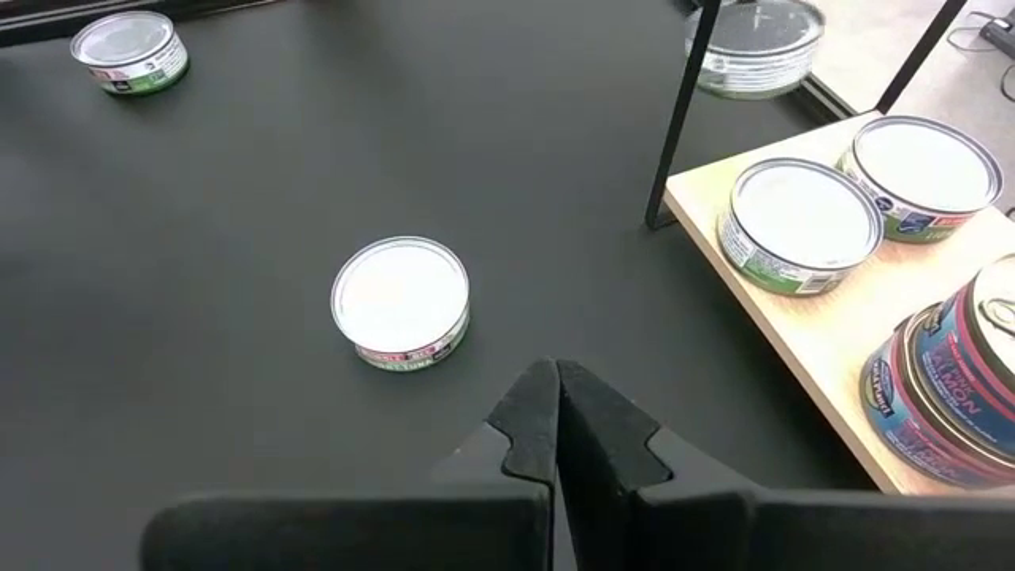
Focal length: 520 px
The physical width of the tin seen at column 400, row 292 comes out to 8.5 centimetres.
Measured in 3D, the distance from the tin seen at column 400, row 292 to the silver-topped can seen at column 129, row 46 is 37.7 centimetres.
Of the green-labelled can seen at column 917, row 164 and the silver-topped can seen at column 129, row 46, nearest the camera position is the green-labelled can.
